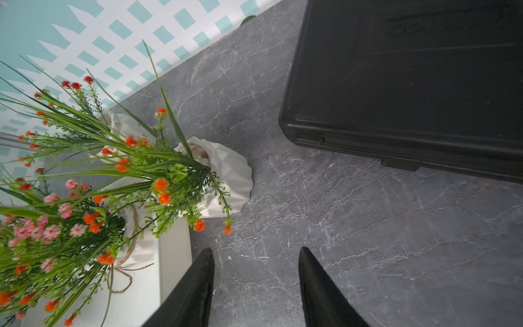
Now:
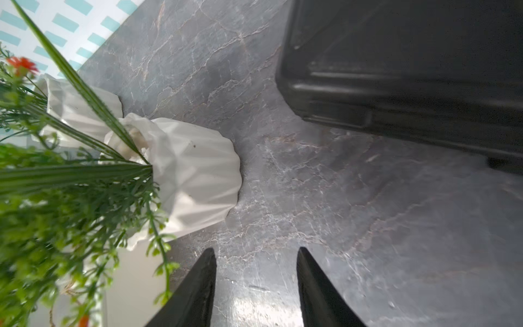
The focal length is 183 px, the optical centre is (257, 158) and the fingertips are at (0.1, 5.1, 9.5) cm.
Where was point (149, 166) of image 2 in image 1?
[205, 166]
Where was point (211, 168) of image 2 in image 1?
[238, 170]
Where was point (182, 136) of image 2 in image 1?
[222, 151]
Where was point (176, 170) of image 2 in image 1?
[221, 168]
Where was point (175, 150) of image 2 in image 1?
[220, 157]
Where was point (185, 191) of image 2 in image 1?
[225, 181]
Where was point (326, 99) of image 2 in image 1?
[303, 131]
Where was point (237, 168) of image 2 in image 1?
[250, 176]
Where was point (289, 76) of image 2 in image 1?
[285, 120]
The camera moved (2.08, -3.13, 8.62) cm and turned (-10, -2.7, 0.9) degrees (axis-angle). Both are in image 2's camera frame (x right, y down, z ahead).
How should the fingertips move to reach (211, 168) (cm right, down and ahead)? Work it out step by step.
Match in image 1: (238, 170)
Lens distortion: small
Corrected for the turn = (238, 170) rotated by (10, 2.7, -0.9) degrees = (247, 138)
Parallax in x = 247 - 211 = 36 px
Pixels from centre = 247 - 257 = -10 px
Depth = (focal length * move right - pixels from centre * move ahead) / parallax = (183 * 2.08 - (-10) * 8.62) / 36 = (380.64 - (-86.2)) / 36 = 466.84 / 36 = 13.0 cm
Right of the camera = (x - centre x) * depth / focal length = (211 - 257) * 13.0 / 183 = -3.3 cm
Down from the camera = (y - centre y) * depth / focal length = (168 - 158) * 13.0 / 183 = 0.7 cm
Offset = (right, down, depth) - fingertips = (-3.3, 0.7, 13.0) - (0.1, 5.1, 9.5) = (-3.4, -4.4, 3.5) cm
If I closed now, would that point be between the fingertips? no
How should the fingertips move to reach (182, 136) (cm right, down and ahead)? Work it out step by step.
Match in image 1: (222, 151)
Lens distortion: small
Corrected for the turn = (222, 151) rotated by (10, 2.7, -0.9) degrees = (230, 119)
Parallax in x = 230 - 182 = 48 px
Pixels from centre = 230 - 257 = -27 px
Depth = (focal length * move right - pixels from centre * move ahead) / parallax = (183 * 2.08 - (-27) * 8.62) / 48 = (380.64 - (-232.74)) / 48 = 613.38 / 48 = 12.8 cm
Right of the camera = (x - centre x) * depth / focal length = (182 - 257) * 12.8 / 183 = -5.2 cm
Down from the camera = (y - centre y) * depth / focal length = (136 - 158) * 12.8 / 183 = -1.5 cm
Offset = (right, down, depth) - fingertips = (-5.2, -1.5, 12.8) - (0.1, 5.1, 9.5) = (-5.3, -6.6, 3.3) cm
If I closed now, would that point be between the fingertips? no
